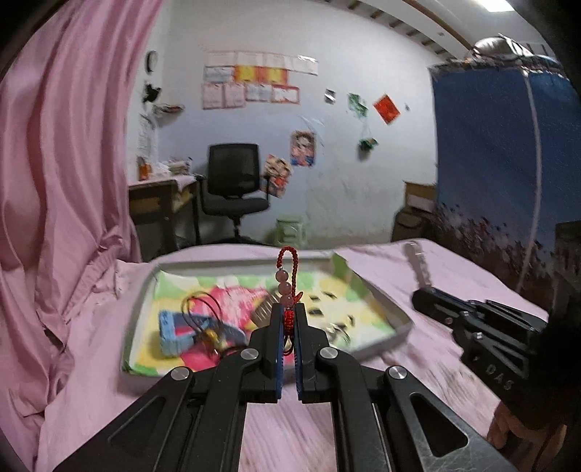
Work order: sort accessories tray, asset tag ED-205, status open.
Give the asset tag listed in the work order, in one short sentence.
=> The asset tag is ED-205.
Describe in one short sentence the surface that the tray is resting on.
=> The tray is resting on a surface covered with pink cloth.
Where along the depth axis is point 324,233, counting from the camera? Give it in cm.
=> ~241.4 centimeters.
Taking point 122,203 as the reference, how far behind it is point 165,194 in depth? Give it in cm.
=> ~11.9 centimeters.
What's the range from the camera to the colourful printed liner seen at 368,319? Give it in cm.
=> ~30.9 centimeters.
Tell me how far into the scene point 460,218 sits, measured from the camera. Give it in cm.
=> ~104.1 centimeters.
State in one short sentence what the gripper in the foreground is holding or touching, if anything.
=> The gripper is holding a red braided cord with round beads on it.
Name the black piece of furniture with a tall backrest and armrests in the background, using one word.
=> Chair
